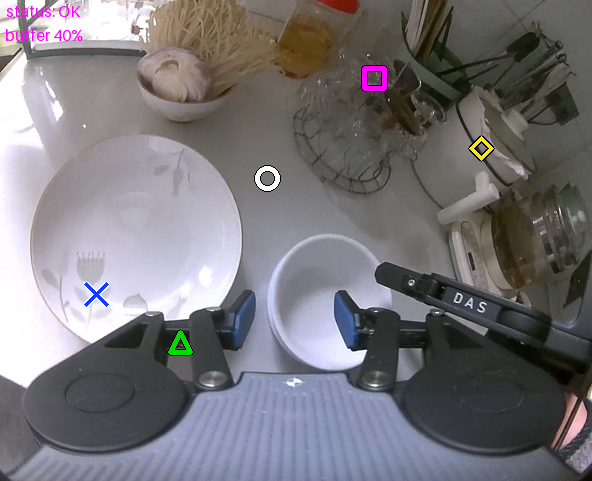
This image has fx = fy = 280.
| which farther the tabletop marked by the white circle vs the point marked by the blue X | the tabletop marked by the white circle |
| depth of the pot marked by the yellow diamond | 0.336 m |
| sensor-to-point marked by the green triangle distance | 0.092 m |
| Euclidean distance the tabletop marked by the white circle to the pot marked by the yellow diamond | 0.315 m |
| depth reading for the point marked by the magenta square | 0.268 m |
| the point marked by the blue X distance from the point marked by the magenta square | 0.345 m |
